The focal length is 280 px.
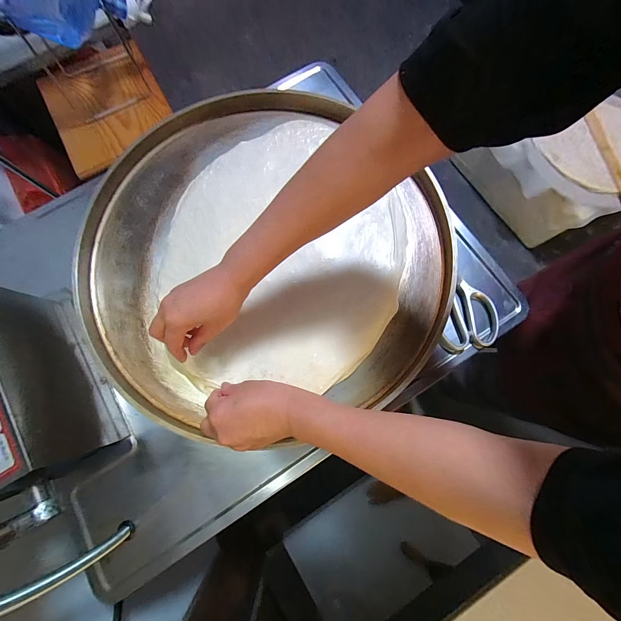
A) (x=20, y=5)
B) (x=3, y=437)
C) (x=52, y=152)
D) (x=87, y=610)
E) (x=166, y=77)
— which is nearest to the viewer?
(x=3, y=437)

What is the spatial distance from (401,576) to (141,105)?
1.671 meters

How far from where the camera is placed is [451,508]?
226mm

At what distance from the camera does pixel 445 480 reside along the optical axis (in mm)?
223

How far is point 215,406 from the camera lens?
31.1 cm

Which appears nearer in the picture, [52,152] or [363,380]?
[363,380]

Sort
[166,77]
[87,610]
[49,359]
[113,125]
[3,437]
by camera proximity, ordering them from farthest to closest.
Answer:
[166,77] → [113,125] → [87,610] → [49,359] → [3,437]

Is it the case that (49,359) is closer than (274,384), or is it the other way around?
(274,384)

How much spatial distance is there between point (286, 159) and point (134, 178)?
26.7 centimetres

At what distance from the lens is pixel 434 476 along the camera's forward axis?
228mm

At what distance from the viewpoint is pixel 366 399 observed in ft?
1.342

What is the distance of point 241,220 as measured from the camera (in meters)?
0.463

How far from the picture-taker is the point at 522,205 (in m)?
1.160

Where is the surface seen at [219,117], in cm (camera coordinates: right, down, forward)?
(-16.5, -35.1, 51.3)

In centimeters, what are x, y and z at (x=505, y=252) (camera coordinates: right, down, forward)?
(92.0, -27.4, 133.2)

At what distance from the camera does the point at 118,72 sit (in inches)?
36.82

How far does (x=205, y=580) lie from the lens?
2.410 ft

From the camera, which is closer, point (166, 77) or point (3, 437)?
point (3, 437)

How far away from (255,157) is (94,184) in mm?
288

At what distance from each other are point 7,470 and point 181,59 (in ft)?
6.363

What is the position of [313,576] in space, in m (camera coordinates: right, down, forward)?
(0.009, 0.805, 0.856)

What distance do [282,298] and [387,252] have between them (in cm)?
17.4

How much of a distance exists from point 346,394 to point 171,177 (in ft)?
1.538
